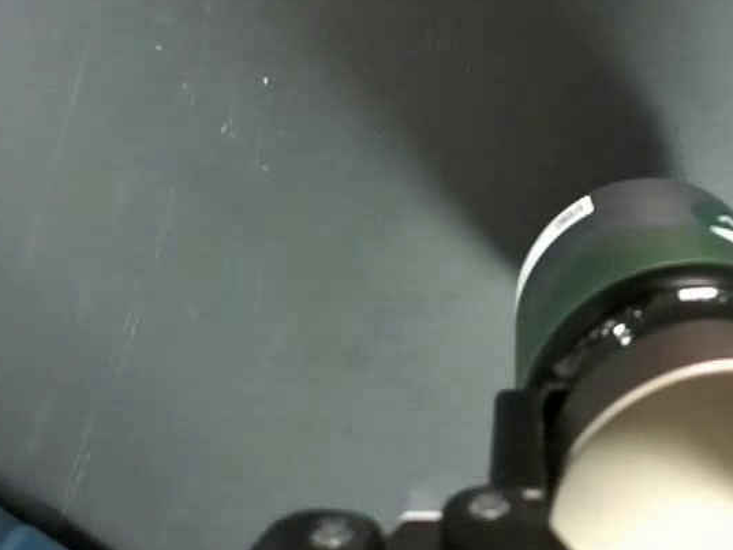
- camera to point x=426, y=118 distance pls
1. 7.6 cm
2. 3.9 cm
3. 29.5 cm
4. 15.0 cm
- 3.
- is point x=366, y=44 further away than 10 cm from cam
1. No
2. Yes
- 2.
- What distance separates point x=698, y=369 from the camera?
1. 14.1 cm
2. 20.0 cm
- 1.
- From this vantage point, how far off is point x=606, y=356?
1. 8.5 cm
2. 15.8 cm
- 2.
